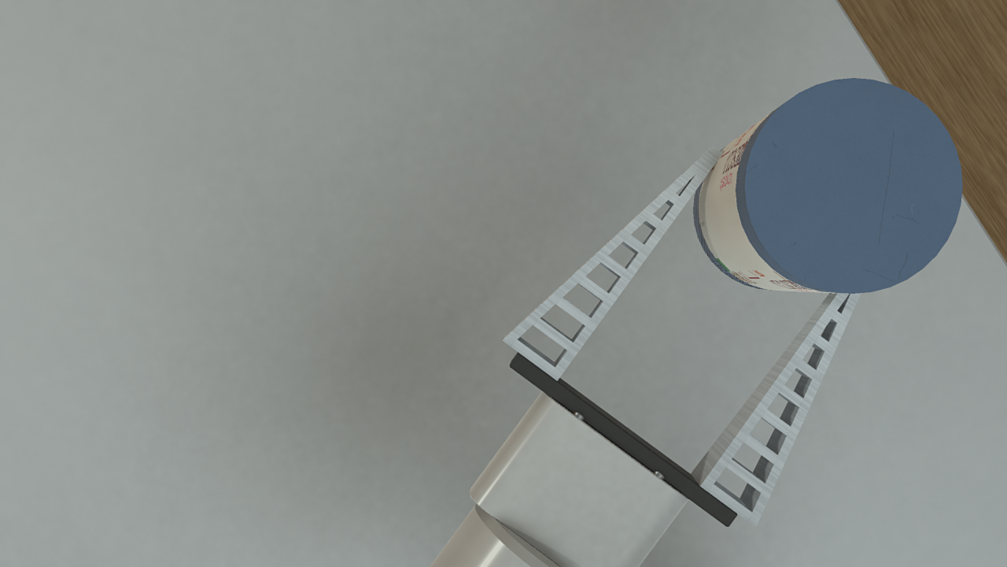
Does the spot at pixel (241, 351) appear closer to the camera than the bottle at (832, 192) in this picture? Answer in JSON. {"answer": false}
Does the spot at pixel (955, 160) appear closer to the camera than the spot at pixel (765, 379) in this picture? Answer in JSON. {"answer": true}
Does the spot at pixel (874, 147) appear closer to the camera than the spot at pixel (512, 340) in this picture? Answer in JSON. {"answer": true}
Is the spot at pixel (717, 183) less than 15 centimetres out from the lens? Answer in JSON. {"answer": false}
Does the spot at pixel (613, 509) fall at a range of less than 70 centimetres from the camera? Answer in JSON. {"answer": true}
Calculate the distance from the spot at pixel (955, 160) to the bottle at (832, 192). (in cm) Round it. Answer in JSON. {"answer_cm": 4}
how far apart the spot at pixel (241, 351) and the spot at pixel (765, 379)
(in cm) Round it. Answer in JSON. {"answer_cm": 33}
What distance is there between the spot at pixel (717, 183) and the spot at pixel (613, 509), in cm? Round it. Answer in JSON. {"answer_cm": 12}
